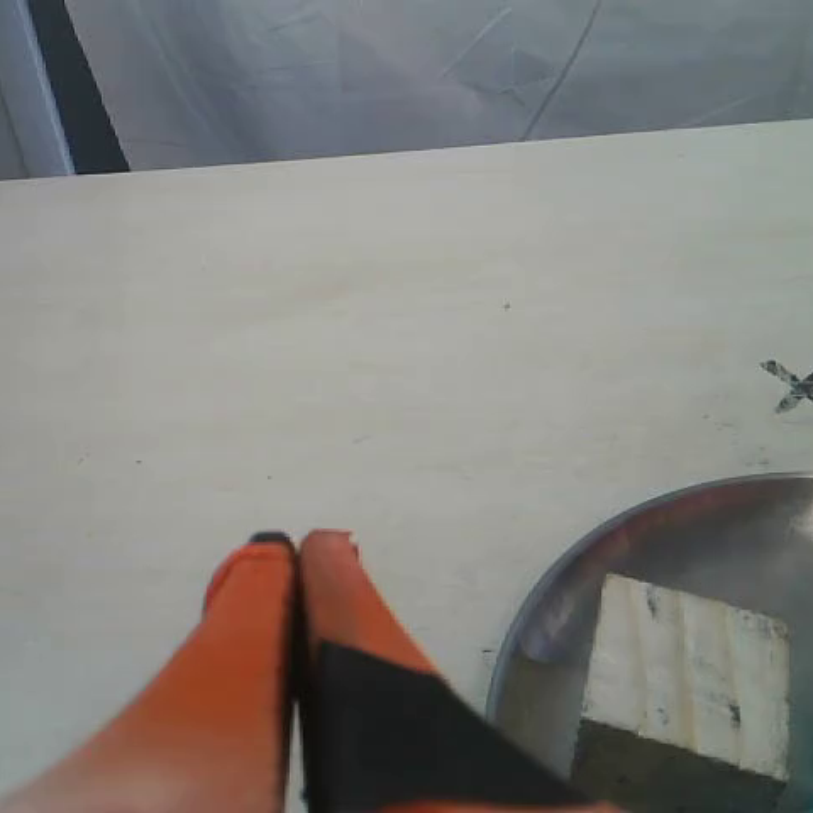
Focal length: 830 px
gap fingertips the cube at (683, 669) - 0.154 metres.
